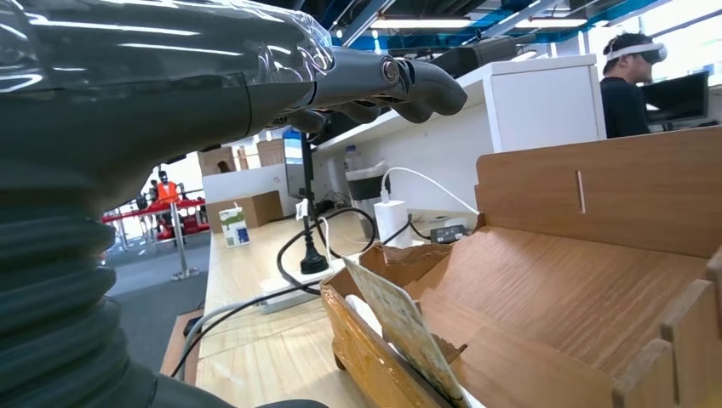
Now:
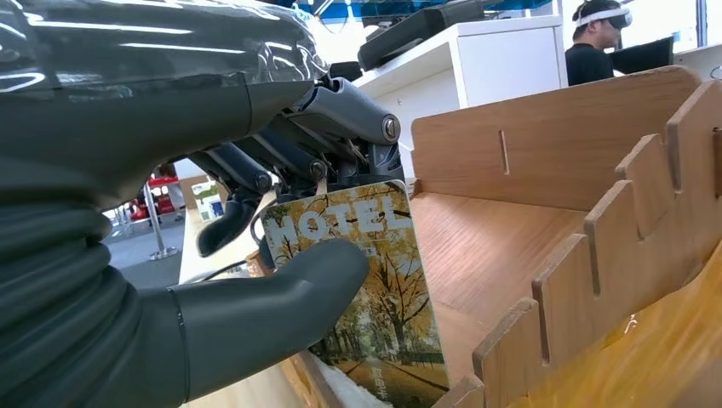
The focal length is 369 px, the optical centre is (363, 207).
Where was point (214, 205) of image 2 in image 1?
[240, 231]
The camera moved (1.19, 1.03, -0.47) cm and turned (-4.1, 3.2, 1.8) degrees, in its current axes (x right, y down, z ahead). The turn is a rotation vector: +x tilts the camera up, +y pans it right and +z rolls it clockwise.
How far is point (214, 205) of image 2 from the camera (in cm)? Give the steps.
In image 1: (240, 231)
Lens distortion: small
With the camera's turn undone = (240, 231) rotated by (4.1, -3.2, -1.8) degrees = (217, 209)
Parallax in y = 209 - 205 = 4 px, too small to triangulate
Depth by eye ~ 111.9 cm
